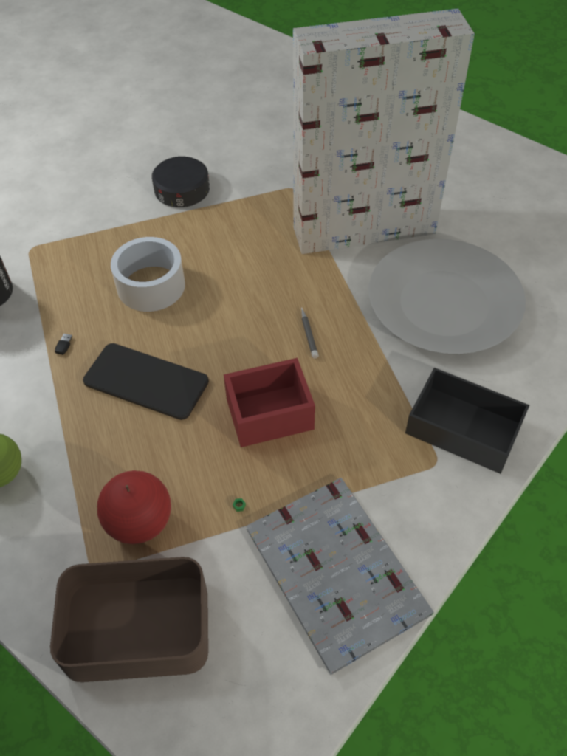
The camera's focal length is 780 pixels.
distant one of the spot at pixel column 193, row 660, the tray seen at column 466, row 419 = The tray seen at column 466, row 419.
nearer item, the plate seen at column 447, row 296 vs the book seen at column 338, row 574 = The book.
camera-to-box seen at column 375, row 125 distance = 956mm.
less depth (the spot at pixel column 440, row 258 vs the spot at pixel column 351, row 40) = The spot at pixel column 351, row 40.
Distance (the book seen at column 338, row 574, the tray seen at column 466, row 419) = 255mm.
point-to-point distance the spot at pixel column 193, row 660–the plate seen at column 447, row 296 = 580mm.
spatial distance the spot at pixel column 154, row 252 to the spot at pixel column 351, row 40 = 383mm.
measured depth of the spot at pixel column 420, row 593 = 800mm.
